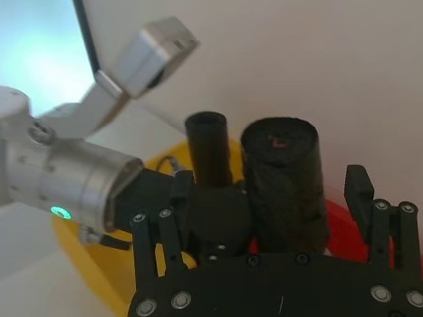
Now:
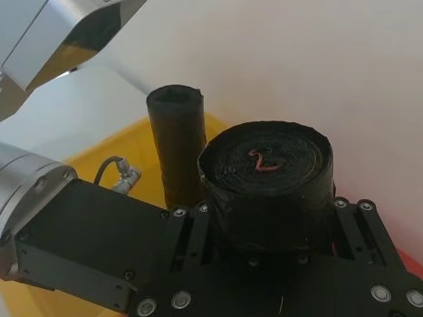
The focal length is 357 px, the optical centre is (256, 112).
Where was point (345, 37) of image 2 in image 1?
[332, 68]
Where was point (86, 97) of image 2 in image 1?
[126, 133]
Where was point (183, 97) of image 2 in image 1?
[212, 120]
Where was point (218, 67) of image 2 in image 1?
[237, 100]
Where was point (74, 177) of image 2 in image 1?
[143, 167]
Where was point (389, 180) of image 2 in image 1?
[377, 179]
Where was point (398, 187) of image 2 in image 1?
[384, 183]
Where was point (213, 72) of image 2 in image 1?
[233, 105]
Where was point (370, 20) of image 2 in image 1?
[348, 54]
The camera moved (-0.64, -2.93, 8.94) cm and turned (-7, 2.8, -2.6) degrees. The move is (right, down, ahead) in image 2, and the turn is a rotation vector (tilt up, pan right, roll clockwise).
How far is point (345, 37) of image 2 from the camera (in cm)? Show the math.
In image 1: (332, 68)
Lens distortion: small
Without the rotation = (332, 68) rotated by (7, -2.8, 2.6) degrees = (318, 27)
Disparity in x = 318 - 345 = -27 px
Pixels from centre = 318 - 256 = 62 px
Depth = (focal length * move right - pixels from centre * move ahead) / disparity = (357 * (-0.64) - 62 * 8.94) / (-27) = (-228.48 - 554.28) / (-27) = -782.76 / (-27) = 29.0 cm
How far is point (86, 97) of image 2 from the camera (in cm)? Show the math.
In image 1: (126, 133)
Lens distortion: small
Without the rotation = (126, 133) rotated by (7, -2.8, 2.6) degrees = (106, 83)
Disparity in x = 106 - 86 = 20 px
Pixels from centre = 106 - 256 = -150 px
Depth = (focal length * move right - pixels from centre * move ahead) / disparity = (357 * (-0.64) - (-150) * 8.94) / 20 = (-228.48 - (-1341)) / 20 = 1112.52 / 20 = 55.6 cm
